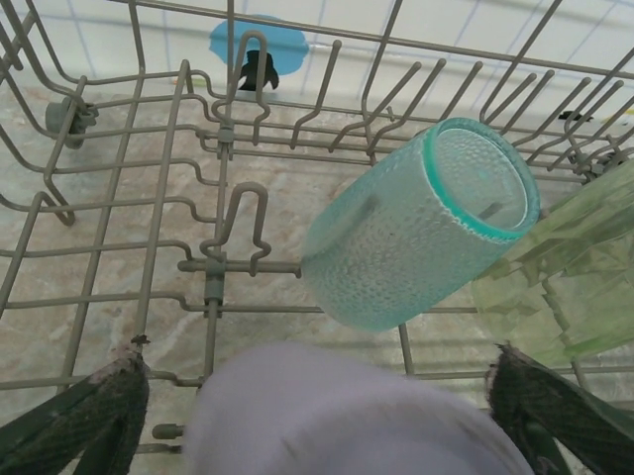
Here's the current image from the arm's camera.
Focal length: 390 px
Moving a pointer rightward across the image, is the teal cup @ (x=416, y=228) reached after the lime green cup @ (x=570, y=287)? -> no
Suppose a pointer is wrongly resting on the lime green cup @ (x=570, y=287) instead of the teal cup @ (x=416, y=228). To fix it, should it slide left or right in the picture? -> left
